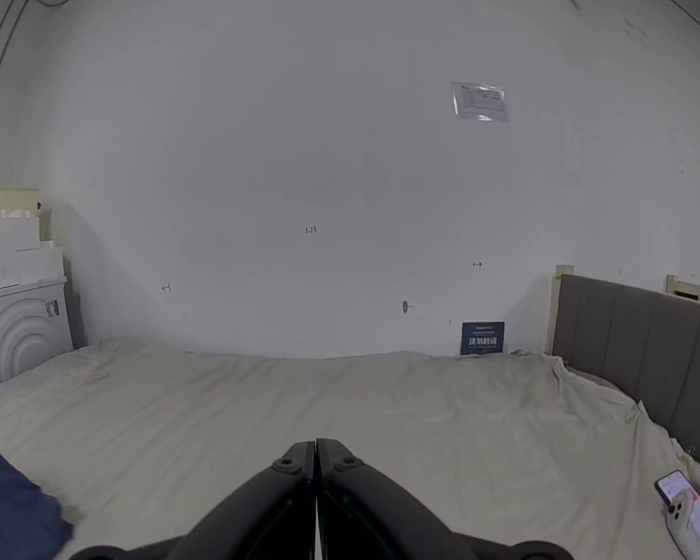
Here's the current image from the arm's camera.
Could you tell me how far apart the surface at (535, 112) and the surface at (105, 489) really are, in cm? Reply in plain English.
Best guess: 172.2 centimetres.
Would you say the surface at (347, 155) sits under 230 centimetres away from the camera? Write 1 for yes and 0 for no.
1
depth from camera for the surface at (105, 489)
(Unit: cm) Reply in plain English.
Estimated at 32.5 centimetres.
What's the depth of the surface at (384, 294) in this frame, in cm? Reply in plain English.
Maybe 112.1 centimetres.
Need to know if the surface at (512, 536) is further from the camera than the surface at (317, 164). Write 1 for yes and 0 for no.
0
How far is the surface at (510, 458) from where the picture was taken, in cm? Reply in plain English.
Estimated at 46.6 centimetres.
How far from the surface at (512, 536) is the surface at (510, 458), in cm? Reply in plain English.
That's roughly 18.8 centimetres.
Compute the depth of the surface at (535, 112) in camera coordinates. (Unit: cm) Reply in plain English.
Estimated at 101.3 centimetres.
